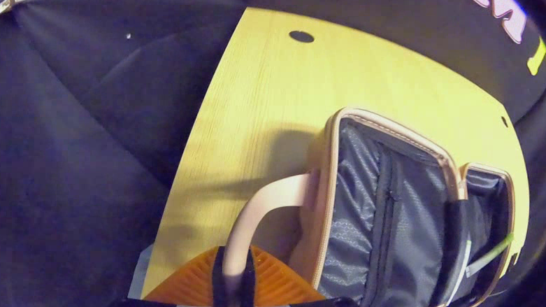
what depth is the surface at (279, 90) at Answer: Estimated at 300 millimeters.
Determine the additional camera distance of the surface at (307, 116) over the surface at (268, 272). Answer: My estimate is 184 millimeters.
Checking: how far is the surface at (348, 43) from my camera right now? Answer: 402 millimeters.
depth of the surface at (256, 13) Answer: It's roughly 398 millimeters from the lens.
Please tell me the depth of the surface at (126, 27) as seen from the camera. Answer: Somewhere near 274 millimeters.
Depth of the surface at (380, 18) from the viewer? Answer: Close to 381 millimeters.
